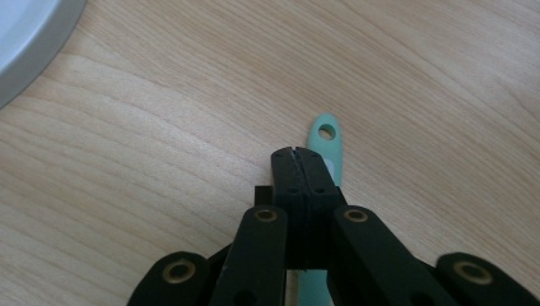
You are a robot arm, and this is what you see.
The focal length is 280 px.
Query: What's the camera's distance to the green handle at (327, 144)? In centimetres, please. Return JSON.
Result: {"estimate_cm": 12.0}
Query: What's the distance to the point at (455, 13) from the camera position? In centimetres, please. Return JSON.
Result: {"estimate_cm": 14.7}
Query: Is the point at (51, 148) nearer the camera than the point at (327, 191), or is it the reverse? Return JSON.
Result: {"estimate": "point at (327, 191)"}
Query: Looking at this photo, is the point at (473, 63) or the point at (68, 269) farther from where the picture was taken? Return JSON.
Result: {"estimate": "point at (473, 63)"}
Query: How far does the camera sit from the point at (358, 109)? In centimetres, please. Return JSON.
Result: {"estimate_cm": 12.8}
